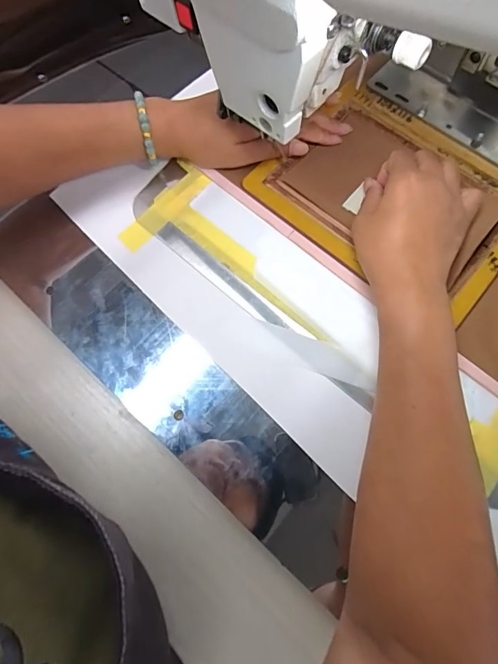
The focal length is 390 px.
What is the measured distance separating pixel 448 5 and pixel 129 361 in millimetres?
298

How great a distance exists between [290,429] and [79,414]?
17.2cm

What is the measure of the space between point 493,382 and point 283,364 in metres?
0.17

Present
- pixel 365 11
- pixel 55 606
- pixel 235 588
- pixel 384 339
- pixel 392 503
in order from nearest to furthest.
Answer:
pixel 365 11 → pixel 55 606 → pixel 392 503 → pixel 384 339 → pixel 235 588

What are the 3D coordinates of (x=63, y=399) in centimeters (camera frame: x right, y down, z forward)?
(-14.9, 5.3, 33.8)

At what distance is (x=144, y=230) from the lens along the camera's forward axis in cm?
35.6

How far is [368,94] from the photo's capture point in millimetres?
364

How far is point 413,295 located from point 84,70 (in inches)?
21.83

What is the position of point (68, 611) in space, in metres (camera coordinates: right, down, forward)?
(-0.081, 0.127, 0.199)

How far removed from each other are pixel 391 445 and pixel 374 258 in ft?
0.43

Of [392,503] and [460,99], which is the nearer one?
[392,503]

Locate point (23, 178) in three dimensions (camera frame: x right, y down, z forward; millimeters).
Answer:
(-179, -126, 322)

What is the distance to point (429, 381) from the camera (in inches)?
9.42

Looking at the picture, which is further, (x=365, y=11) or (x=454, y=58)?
(x=454, y=58)

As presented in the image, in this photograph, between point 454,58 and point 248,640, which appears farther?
point 454,58

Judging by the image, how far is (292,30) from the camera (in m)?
0.18

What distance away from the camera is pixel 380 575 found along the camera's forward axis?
225mm

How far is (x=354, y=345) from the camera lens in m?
0.31

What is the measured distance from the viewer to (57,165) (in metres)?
0.33

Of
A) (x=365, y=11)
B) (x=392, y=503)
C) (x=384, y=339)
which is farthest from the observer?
(x=384, y=339)

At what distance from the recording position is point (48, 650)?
0.609ft

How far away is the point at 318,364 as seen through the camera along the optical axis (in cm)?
30.9

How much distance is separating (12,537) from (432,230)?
315mm
